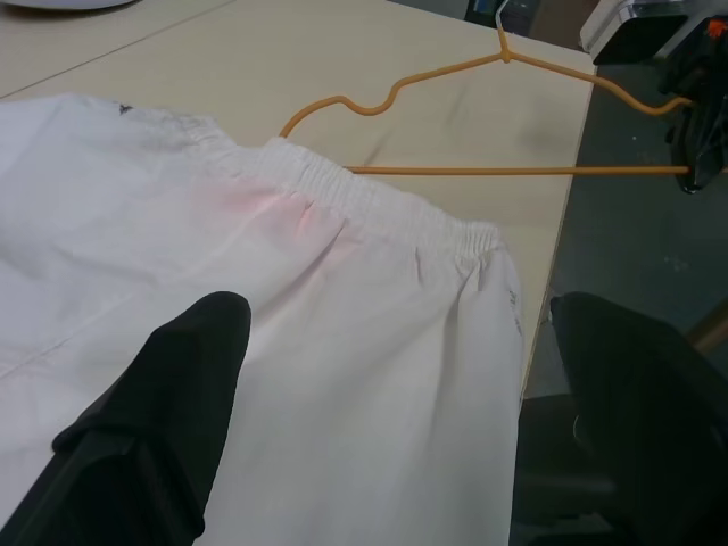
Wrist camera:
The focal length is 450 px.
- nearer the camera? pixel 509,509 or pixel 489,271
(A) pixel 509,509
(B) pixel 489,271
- A
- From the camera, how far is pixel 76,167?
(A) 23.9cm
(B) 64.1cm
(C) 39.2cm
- A
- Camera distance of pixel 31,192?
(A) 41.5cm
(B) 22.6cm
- B
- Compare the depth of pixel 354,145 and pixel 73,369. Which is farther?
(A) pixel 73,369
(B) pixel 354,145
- B
